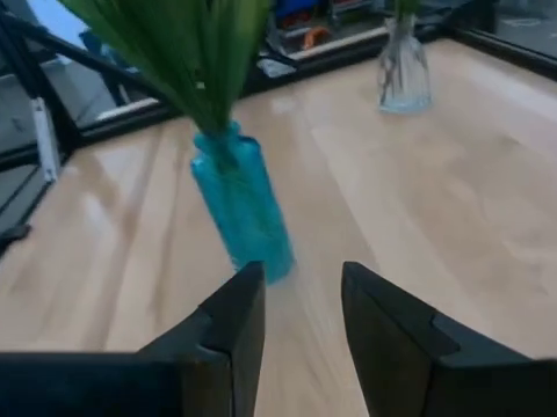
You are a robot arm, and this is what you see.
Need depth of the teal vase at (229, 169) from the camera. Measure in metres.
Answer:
Roughly 0.256 metres from the viewpoint.
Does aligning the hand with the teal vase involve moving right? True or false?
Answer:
False
